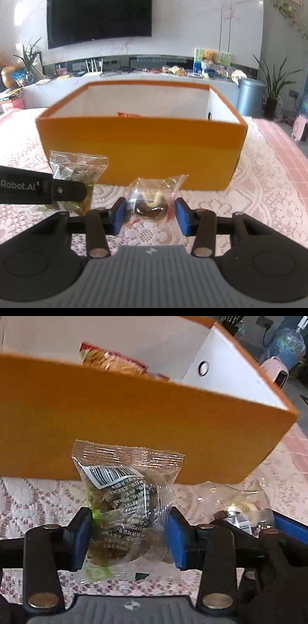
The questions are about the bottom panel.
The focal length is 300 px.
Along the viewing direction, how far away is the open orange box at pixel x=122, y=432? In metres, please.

0.22 m.

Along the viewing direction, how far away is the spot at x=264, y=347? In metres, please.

2.34 m.

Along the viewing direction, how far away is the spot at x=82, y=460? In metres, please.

0.15 m.

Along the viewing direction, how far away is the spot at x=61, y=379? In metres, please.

0.17 m.

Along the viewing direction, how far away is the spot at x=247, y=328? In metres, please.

2.17 m.

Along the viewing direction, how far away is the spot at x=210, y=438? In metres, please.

0.26 m.

